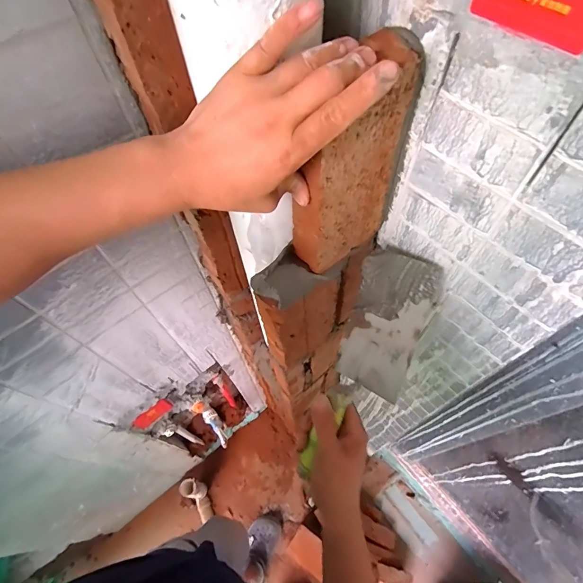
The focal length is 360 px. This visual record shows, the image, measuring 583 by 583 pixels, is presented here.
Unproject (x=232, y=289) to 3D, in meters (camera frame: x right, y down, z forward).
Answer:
(-0.097, -0.003, 0.579)

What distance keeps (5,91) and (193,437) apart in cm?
113.0

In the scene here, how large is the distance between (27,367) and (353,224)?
0.47m

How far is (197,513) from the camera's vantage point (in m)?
1.30

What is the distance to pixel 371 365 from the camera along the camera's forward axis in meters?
0.46

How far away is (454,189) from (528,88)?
0.340 ft

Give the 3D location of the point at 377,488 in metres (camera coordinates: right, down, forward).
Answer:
(0.314, 0.722, 1.301)

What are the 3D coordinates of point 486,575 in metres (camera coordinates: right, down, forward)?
(0.622, 0.905, 1.132)

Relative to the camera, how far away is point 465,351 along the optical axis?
47.3 cm

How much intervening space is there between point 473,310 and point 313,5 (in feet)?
1.12

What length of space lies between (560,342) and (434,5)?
1.225ft

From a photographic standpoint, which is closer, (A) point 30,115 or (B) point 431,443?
(A) point 30,115

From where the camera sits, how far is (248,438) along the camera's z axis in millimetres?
1430

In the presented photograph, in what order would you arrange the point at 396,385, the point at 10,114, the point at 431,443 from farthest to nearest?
the point at 431,443
the point at 396,385
the point at 10,114

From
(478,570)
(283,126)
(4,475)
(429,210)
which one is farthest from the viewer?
(478,570)

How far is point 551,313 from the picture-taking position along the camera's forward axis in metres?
0.33

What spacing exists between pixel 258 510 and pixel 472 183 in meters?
1.37

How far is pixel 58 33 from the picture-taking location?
10.82 inches

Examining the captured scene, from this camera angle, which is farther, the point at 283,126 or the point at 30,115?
the point at 30,115

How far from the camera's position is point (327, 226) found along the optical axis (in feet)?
1.19

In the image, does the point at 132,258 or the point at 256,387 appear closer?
the point at 132,258

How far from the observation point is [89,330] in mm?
505

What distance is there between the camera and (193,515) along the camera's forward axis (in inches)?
51.11
